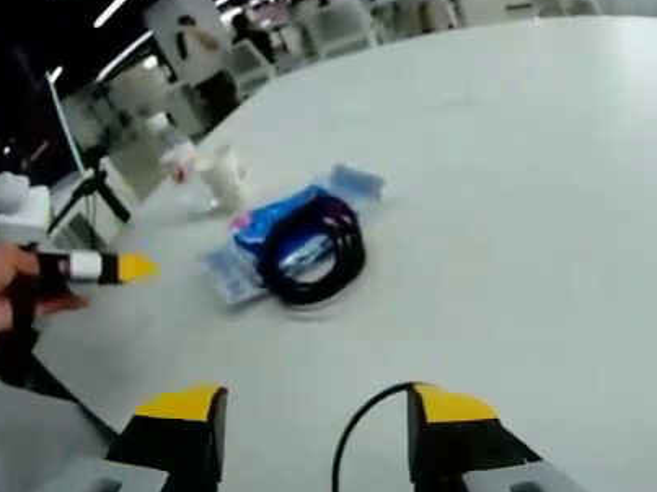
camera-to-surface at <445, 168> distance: 38.6cm
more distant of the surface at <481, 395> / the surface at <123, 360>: the surface at <123, 360>
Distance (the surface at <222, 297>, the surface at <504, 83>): 55.2cm
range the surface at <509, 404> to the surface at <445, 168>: 28.1cm
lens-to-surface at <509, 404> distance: 18.3cm
